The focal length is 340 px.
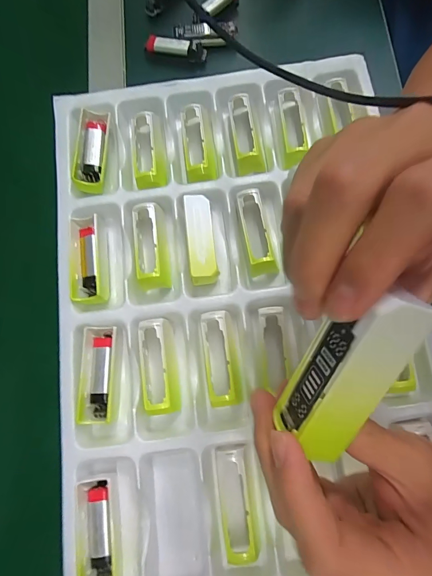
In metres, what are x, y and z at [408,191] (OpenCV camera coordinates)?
(0.054, -0.026, 0.091)

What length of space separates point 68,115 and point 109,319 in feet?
0.703

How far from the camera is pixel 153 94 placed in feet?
1.170

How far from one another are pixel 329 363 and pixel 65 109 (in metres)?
0.368

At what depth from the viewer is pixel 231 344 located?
283mm

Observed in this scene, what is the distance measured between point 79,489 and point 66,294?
0.162m

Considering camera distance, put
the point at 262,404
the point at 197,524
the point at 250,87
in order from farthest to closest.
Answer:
1. the point at 250,87
2. the point at 197,524
3. the point at 262,404

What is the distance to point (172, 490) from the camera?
0.279m

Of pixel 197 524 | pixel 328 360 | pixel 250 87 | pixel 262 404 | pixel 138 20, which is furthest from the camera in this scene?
pixel 138 20

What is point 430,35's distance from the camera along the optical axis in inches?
17.51

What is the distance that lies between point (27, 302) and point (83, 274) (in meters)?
0.771

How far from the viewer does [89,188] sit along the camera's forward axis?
0.340 m

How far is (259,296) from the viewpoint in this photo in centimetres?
29.3

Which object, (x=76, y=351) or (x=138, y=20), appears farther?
(x=138, y=20)

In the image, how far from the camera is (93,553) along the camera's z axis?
0.256 meters

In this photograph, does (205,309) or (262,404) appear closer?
(262,404)

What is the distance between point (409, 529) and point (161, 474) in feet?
0.692

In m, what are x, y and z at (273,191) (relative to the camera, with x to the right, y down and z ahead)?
(0.058, -0.093, 0.332)

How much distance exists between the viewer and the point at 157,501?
0.274 meters

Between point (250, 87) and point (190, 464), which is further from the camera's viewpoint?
point (250, 87)

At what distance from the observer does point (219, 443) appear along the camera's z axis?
268 mm

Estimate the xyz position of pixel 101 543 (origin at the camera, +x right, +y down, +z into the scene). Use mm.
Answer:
(-87, 199, 259)
